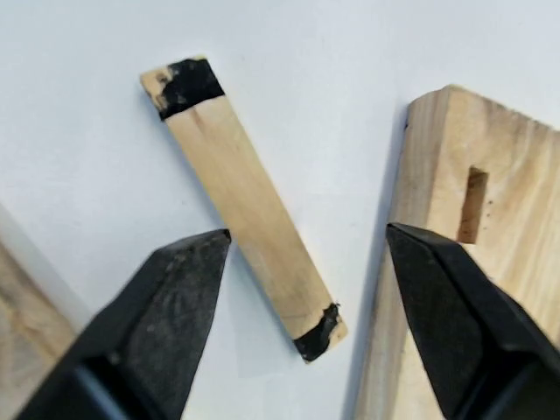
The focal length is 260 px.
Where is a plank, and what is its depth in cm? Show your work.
Location: (185, 92)
Edges: (170, 65), (327, 347)
Apparent size = sqrt((327 - 170)^2 + (347 - 65)^2) = 323 px
True size ≈ 13.9 cm
Depth = focal length * true size / apparent size = 260 * 13.9 / 323 = 11.2 cm
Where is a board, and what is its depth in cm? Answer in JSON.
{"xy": [479, 177], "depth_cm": 13.2}
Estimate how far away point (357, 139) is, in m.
0.137
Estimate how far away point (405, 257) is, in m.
0.083
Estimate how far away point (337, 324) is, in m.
0.130
